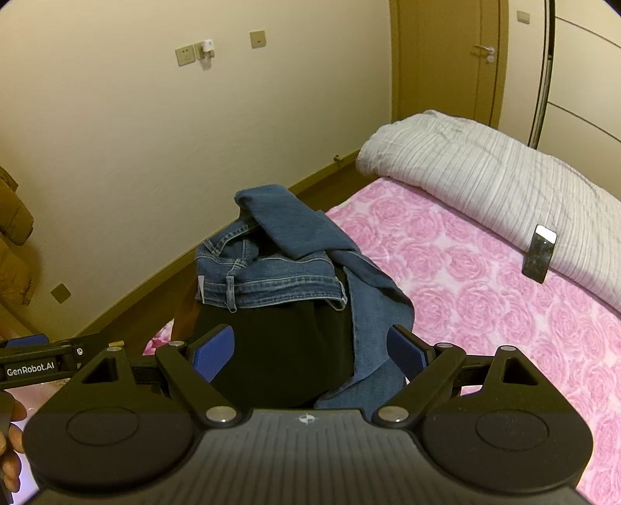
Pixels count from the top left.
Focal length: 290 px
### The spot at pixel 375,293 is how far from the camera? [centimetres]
The camera is 41.7cm from the spot at pixel 375,293.

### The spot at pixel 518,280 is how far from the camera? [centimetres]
The camera is 39.8cm from the spot at pixel 518,280.

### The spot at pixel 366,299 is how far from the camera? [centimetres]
The camera is 41.1cm from the spot at pixel 366,299.

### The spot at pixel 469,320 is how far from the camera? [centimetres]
The camera is 38.4cm from the spot at pixel 469,320.

